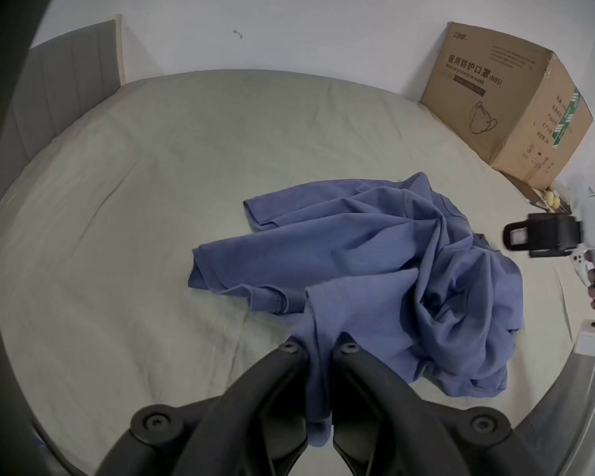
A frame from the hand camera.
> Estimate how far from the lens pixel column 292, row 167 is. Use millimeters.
roughly 323 millimeters
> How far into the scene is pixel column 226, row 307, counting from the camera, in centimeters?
roughly 18.3 centimeters
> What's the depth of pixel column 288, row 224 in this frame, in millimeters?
roughly 242 millimeters
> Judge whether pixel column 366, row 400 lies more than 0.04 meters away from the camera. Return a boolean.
true
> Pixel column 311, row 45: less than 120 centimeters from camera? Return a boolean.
true
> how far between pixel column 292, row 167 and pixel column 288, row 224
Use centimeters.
roughly 12.1 centimeters
